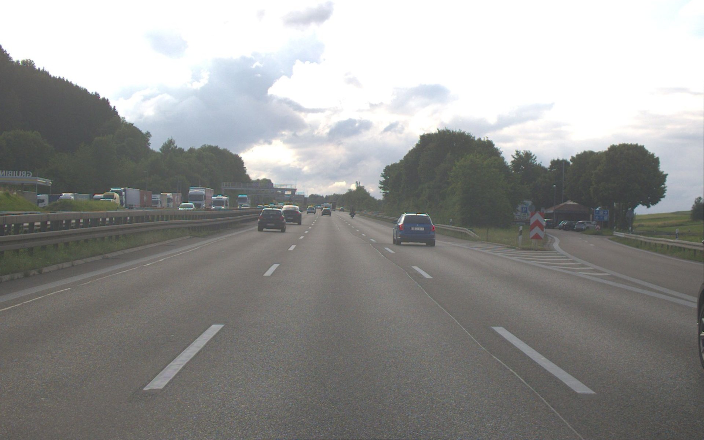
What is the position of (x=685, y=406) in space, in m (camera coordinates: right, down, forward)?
(2.66, 1.50, 9.94)

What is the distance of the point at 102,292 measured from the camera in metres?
21.7

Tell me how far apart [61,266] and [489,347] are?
649 inches

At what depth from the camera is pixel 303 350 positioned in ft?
44.4

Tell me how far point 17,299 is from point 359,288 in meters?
6.83

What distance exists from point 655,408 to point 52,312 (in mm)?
10129

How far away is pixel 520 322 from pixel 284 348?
15.2ft

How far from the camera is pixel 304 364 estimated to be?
12234 mm

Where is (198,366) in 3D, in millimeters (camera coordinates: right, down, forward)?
(-1444, 1433, 12020)

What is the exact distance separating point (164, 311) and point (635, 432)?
10730mm

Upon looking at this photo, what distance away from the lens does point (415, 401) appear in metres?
9.96

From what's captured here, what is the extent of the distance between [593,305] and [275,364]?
9.75m

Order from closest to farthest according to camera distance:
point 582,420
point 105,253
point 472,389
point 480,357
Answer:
point 582,420 < point 472,389 < point 480,357 < point 105,253

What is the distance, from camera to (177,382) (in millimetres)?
10864

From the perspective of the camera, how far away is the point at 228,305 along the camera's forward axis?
1933 centimetres

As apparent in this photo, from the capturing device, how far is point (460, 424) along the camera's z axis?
8980 millimetres

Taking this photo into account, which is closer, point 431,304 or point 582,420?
point 582,420

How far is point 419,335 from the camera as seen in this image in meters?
15.1

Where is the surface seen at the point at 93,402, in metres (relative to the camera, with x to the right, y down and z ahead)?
(-1.99, 1.44, 9.77)

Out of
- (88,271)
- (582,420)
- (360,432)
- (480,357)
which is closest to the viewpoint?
(360,432)

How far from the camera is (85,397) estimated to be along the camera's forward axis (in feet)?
33.0

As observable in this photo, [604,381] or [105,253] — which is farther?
[105,253]

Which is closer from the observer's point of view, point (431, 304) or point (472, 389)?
point (472, 389)
